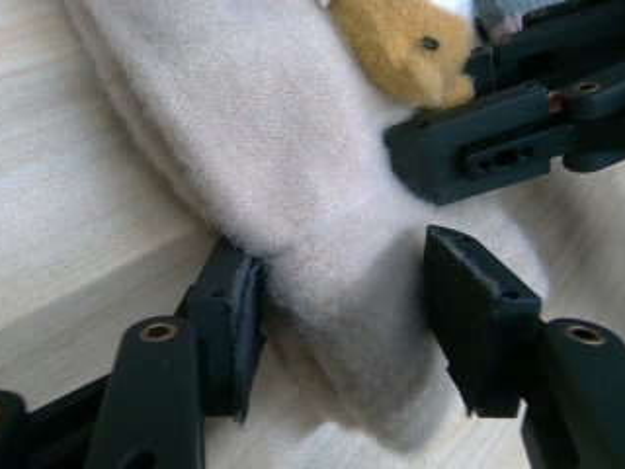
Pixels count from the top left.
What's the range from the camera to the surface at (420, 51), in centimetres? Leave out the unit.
10.8
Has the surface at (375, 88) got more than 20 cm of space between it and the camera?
no
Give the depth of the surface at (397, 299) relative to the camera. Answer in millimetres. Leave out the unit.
88
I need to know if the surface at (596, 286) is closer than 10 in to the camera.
yes
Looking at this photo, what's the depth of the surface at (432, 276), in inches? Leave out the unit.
3.5
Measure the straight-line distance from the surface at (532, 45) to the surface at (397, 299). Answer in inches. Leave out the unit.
4.0
